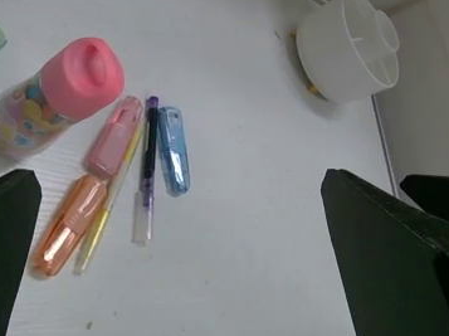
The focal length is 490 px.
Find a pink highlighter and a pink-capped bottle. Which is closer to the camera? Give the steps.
Pink highlighter: pixel (107, 155), depth ~ 40.8 cm
Pink-capped bottle: pixel (82, 79), depth ~ 27.5 cm
Depths: 27.5 < 40.8
Answer: pink-capped bottle
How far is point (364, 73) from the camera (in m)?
0.650
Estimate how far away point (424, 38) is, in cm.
88.7
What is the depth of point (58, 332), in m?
0.341
